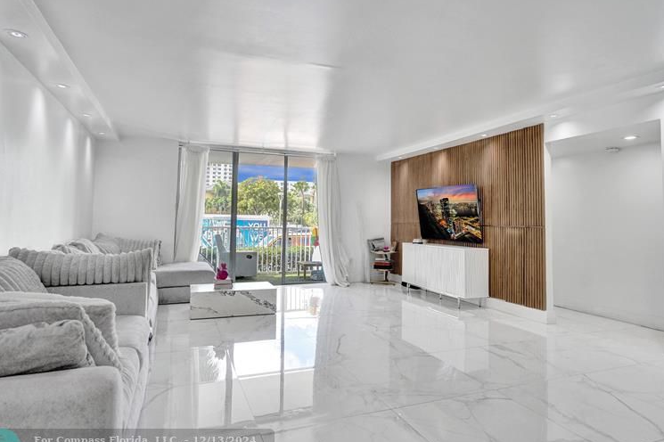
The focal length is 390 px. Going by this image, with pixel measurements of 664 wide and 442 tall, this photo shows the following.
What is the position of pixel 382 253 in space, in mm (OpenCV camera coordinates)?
(1059, 678, 7990)

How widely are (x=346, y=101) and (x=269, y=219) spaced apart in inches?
152

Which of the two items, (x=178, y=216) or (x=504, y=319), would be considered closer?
(x=504, y=319)

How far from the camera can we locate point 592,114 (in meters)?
4.41

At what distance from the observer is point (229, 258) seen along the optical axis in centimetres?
751

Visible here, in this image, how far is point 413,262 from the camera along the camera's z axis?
23.1 ft

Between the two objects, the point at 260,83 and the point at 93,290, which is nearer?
the point at 93,290

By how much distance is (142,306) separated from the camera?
3.27 m

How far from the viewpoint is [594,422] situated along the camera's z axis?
2.32 metres

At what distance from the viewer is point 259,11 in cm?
271

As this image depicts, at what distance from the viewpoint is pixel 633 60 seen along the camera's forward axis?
10.9ft

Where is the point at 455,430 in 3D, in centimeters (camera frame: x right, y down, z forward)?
(73, 123, 223)

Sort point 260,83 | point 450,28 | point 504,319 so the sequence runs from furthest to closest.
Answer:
point 504,319, point 260,83, point 450,28

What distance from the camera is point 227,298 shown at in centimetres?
498

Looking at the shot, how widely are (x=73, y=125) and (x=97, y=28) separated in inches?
102

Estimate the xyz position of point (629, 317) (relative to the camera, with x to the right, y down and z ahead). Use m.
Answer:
(3.91, 1.27, 4.96)

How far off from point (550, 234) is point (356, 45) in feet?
11.8

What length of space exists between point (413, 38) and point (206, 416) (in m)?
3.09

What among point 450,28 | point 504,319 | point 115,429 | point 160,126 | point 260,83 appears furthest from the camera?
point 160,126

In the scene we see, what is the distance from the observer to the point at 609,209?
5.26 meters

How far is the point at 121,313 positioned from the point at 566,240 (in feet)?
19.5

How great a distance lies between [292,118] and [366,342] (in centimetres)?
317

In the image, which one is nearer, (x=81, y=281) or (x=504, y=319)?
(x=81, y=281)
